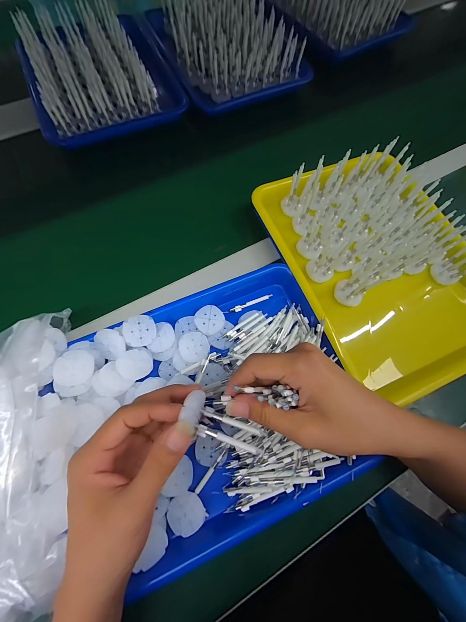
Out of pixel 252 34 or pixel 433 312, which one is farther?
pixel 252 34

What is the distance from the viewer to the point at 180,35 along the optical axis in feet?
1.503

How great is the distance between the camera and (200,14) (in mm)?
463

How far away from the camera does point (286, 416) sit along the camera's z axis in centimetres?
17.6

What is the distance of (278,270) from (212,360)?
144 millimetres

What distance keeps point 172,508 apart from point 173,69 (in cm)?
70.1

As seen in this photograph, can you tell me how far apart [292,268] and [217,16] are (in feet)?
1.791

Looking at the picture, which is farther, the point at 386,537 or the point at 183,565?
the point at 386,537

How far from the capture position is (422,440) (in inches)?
7.04

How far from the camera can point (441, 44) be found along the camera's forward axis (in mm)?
732

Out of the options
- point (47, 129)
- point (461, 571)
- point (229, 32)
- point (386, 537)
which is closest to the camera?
point (461, 571)

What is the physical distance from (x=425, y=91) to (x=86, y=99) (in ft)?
2.786

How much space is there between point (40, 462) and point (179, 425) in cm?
15.7

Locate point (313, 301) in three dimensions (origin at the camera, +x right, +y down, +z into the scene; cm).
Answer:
(9.8, -1.1, 29.5)

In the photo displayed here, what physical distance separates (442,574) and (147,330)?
0.349m

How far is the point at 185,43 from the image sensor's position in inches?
18.09

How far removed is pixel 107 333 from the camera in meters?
0.271

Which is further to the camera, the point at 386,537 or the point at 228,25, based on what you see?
the point at 228,25

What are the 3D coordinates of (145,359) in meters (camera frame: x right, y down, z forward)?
(-0.098, 0.054, 0.271)

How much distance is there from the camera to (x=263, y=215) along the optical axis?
13.38 inches

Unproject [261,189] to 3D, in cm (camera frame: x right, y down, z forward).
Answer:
(4.1, -17.6, 34.9)

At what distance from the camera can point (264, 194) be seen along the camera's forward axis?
35.1cm

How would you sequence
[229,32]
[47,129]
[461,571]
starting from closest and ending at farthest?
1. [461,571]
2. [47,129]
3. [229,32]
